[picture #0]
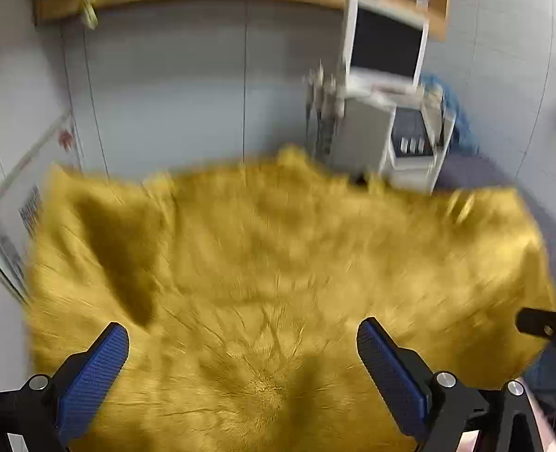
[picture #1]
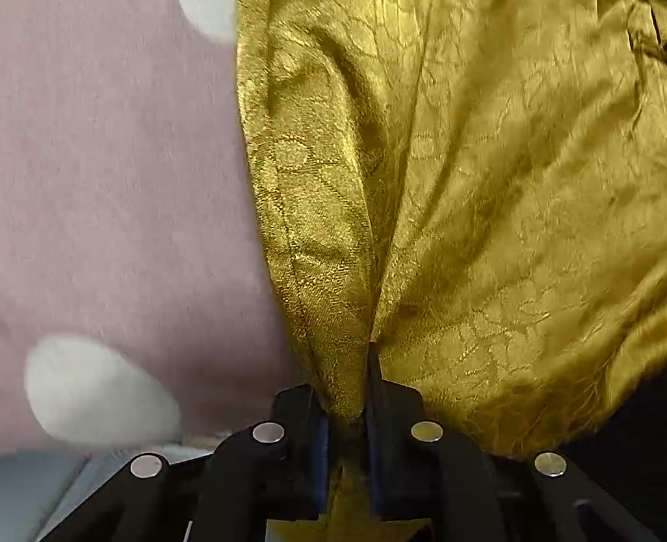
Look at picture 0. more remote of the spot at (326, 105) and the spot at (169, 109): the spot at (169, 109)
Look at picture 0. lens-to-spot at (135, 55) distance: 76 centimeters
